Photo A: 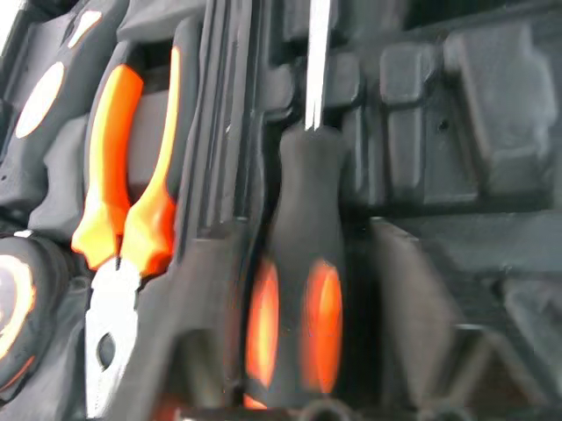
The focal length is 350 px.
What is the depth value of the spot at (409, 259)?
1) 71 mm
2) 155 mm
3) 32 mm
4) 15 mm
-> 1
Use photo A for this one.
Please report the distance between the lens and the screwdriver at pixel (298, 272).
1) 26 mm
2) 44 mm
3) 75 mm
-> 3
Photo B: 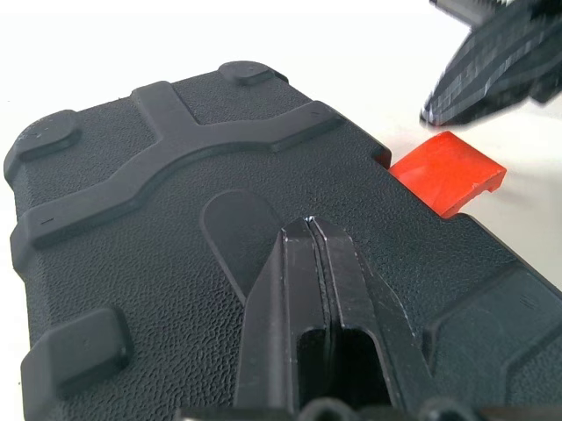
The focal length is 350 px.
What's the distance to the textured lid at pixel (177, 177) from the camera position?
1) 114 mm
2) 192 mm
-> 1
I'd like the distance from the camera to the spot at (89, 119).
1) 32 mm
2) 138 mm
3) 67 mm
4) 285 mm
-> 2
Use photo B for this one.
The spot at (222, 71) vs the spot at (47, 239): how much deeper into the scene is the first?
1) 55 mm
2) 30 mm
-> 1
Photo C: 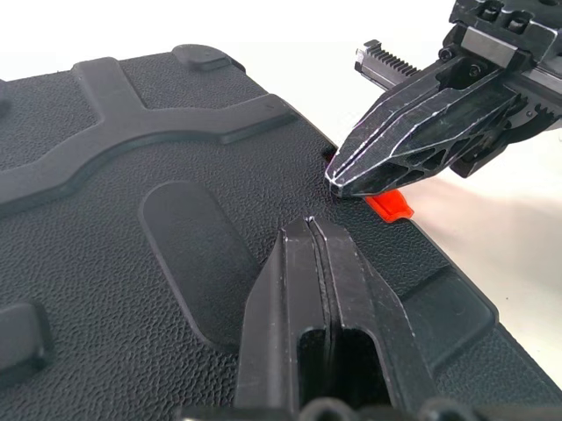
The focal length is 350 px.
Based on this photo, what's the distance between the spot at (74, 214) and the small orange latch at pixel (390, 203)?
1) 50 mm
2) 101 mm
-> 2
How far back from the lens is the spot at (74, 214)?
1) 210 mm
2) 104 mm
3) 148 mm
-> 2
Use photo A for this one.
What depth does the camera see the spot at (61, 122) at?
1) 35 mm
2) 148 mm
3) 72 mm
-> 2
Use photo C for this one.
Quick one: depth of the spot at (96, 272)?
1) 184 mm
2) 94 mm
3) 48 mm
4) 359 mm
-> 2
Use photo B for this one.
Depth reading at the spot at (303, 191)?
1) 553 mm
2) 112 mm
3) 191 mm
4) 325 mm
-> 2
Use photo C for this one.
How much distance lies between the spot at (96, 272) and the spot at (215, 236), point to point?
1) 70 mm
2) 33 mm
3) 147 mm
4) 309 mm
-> 2
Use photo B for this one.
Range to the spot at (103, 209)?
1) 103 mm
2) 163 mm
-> 1
